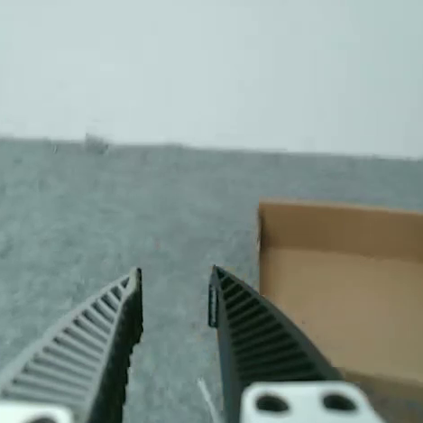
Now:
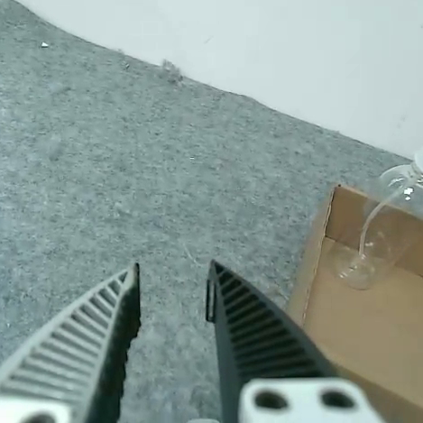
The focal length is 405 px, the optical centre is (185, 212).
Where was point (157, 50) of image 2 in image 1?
[82, 127]
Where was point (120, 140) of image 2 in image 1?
[62, 218]
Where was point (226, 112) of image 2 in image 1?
[155, 163]
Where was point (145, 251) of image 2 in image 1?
hidden
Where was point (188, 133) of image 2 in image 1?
[123, 193]
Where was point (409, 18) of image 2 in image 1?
[281, 41]
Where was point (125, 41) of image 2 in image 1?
[50, 128]
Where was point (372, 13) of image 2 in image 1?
[250, 45]
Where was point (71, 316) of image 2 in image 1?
on the gripper
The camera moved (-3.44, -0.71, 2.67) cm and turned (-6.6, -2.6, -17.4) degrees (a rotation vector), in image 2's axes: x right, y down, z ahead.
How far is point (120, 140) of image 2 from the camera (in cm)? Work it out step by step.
Same point in image 1: (62, 218)
Lens distortion: small
Corrected for the turn = (62, 218) rotated by (6.6, 2.6, 17.4) degrees = (91, 138)
Parallax in x = 91 − 120 = -29 px
Pixels from centre = 91 − 185 = -94 px
Depth = (focal length × move right − pixels from centre × move ahead) ÷ parallax = (405 × (-3.44) − (-94) × 2.67) ÷ (-29) = (-1393.2 − (-250.98)) ÷ (-29) = -1142.22 ÷ (-29) = 39.4 cm
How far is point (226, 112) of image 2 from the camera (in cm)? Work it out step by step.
Same point in image 1: (155, 163)
Lens distortion: small
Corrected for the turn = (155, 163) rotated by (6.6, 2.6, 17.4) degrees = (196, 111)
Parallax in x = 196 − 226 = -30 px
Pixels from centre = 196 − 185 = 11 px
Depth = (focal length × move right − pixels from centre × move ahead) ÷ parallax = (405 × (-3.44) − 11 × 2.67) ÷ (-30) = (-1393.2 − 29.37) ÷ (-30) = -1422.57 ÷ (-30) = 47.4 cm
